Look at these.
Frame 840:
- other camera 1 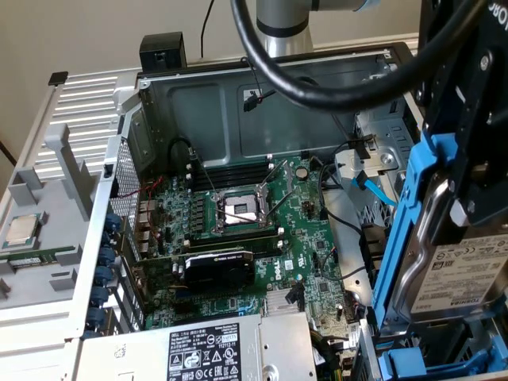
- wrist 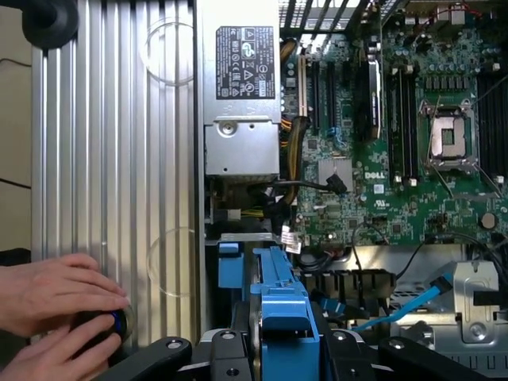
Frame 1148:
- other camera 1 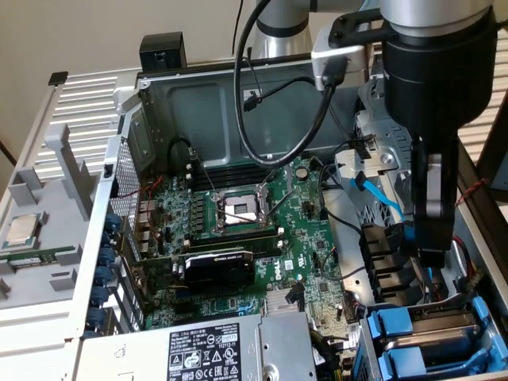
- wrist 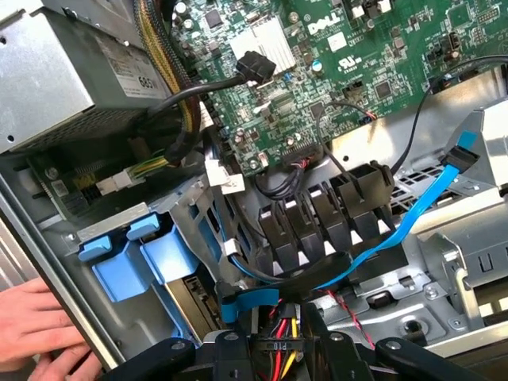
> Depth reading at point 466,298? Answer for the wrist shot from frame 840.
331 millimeters
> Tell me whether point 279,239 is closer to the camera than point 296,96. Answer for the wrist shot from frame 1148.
yes
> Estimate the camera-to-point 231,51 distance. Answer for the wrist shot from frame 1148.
272 millimeters
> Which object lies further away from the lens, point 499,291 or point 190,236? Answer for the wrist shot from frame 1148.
point 499,291
